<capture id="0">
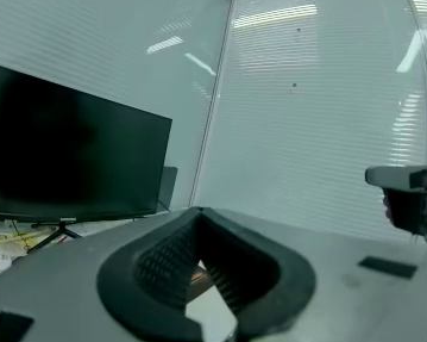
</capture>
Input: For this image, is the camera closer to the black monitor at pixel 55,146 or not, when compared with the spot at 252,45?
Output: Yes.
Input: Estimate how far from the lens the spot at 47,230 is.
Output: 45.3cm.
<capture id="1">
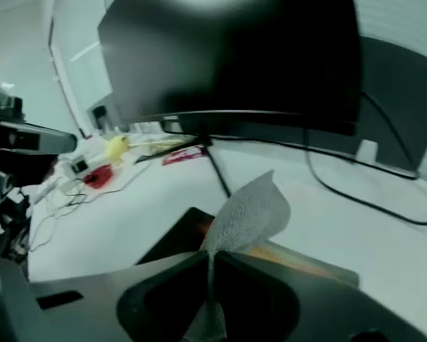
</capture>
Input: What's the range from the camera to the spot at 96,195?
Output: 30.3cm.
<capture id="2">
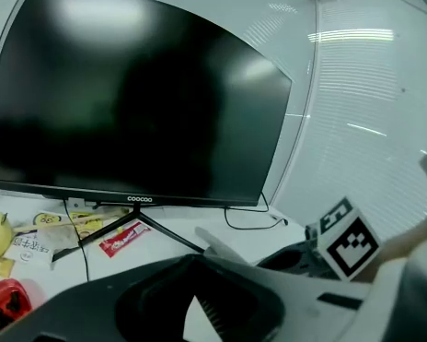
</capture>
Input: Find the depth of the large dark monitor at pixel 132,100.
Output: 17.8cm.
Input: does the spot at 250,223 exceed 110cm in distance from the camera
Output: No.
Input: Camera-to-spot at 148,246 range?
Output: 24.6cm.
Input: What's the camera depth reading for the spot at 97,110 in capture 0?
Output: 41.9cm.
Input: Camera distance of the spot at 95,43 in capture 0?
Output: 45.3cm.
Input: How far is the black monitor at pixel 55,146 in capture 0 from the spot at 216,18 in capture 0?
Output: 117.7cm.
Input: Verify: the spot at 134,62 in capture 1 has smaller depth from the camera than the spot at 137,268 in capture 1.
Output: No.
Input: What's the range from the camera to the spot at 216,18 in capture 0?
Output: 90.2cm.
